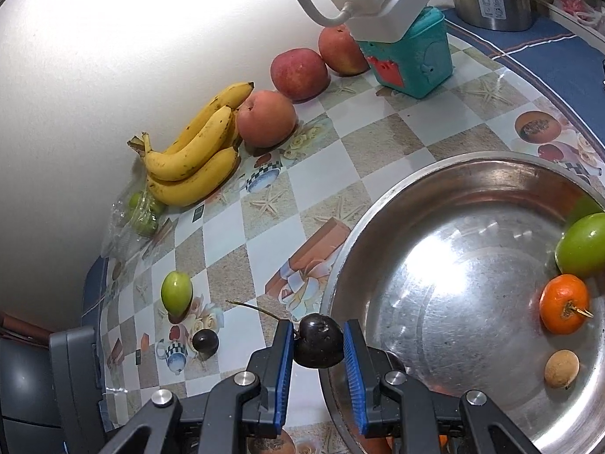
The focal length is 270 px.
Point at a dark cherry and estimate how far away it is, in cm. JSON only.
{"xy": [320, 340], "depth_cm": 12.4}
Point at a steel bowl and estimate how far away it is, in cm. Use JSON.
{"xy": [442, 272], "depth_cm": 17.8}
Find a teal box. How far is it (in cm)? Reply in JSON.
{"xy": [415, 64], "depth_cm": 19.1}
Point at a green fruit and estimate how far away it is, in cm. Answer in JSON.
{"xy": [175, 292], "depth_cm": 27.9}
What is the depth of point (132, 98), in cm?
31.5
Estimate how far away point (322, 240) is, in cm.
23.6
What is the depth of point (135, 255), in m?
0.437
